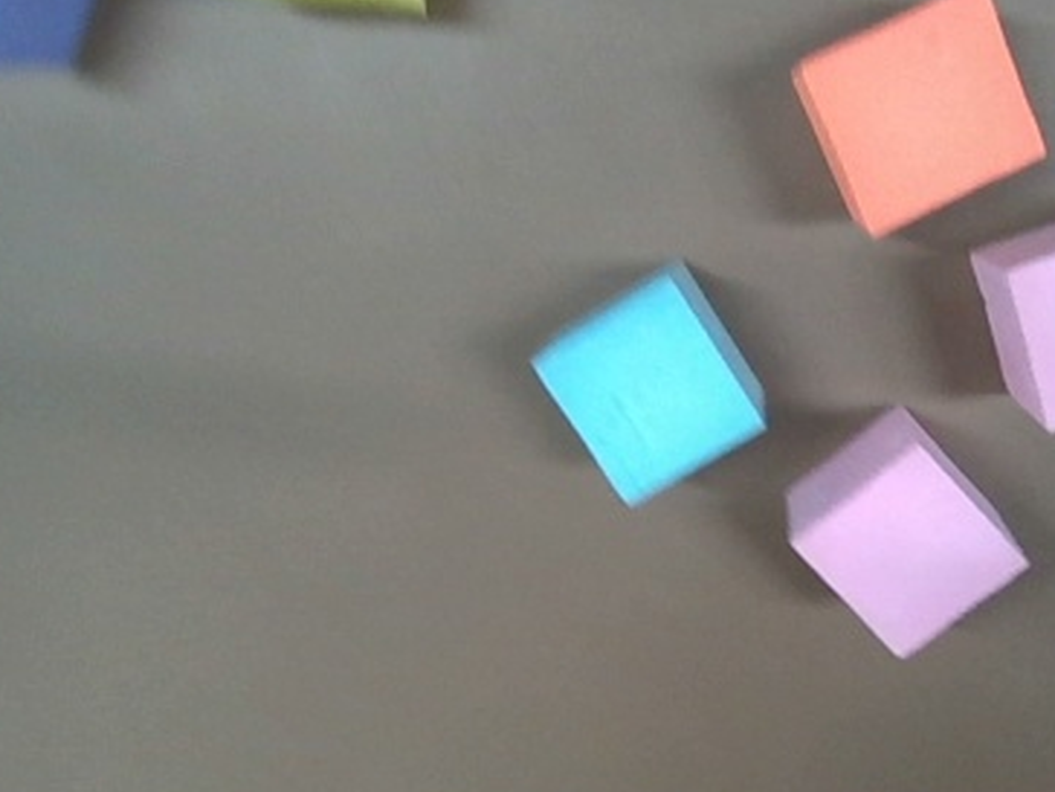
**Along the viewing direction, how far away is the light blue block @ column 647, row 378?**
396 mm

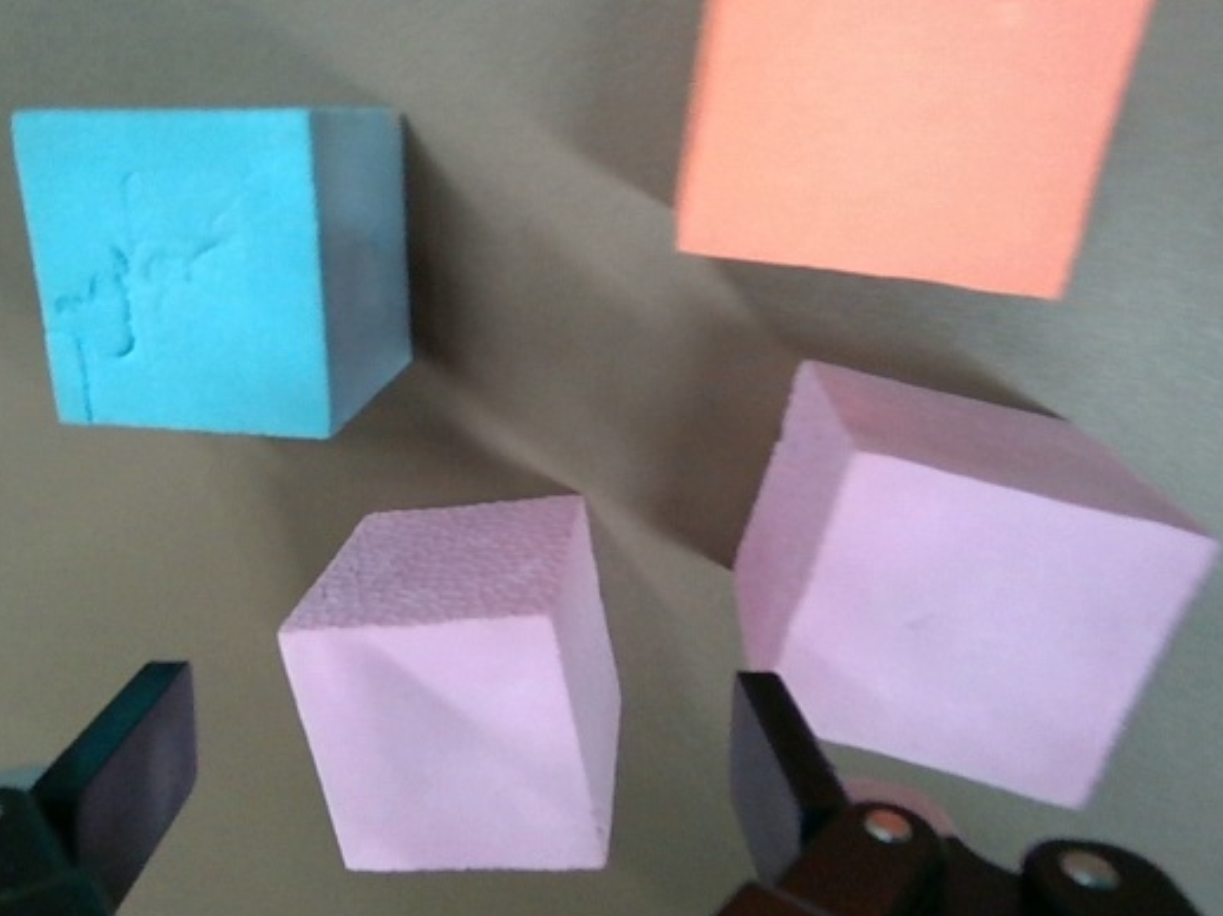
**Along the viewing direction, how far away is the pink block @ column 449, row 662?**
184 mm

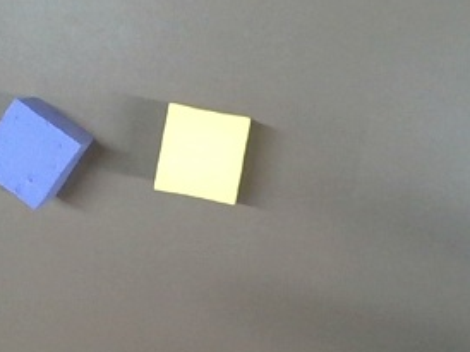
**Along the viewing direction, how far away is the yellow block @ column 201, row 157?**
480 mm

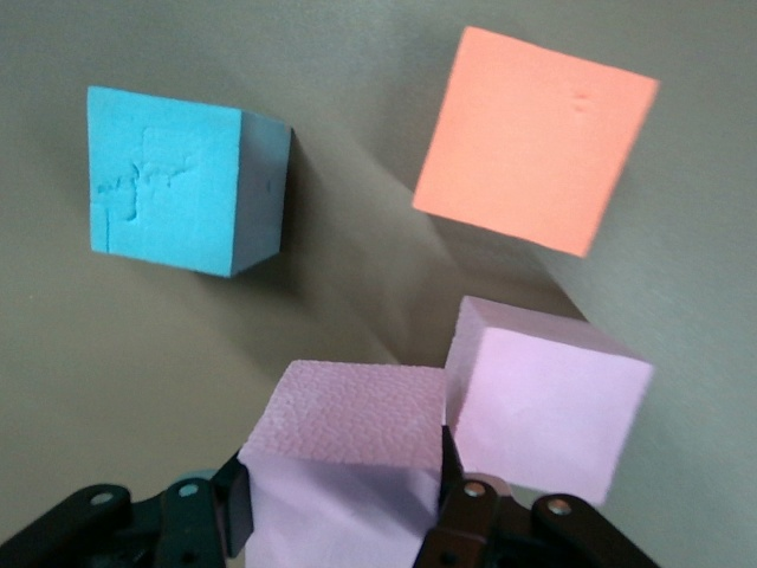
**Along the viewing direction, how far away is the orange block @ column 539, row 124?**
148 mm

